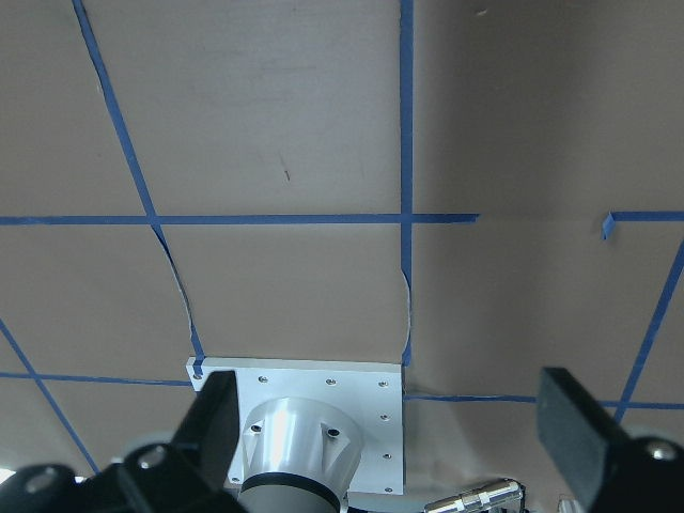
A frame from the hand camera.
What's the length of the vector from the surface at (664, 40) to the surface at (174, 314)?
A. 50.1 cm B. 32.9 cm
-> A. 50.1 cm
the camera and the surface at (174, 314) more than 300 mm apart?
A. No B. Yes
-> B. Yes
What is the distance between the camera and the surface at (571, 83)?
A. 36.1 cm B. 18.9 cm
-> A. 36.1 cm
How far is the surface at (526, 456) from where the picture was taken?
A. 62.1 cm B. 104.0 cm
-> A. 62.1 cm
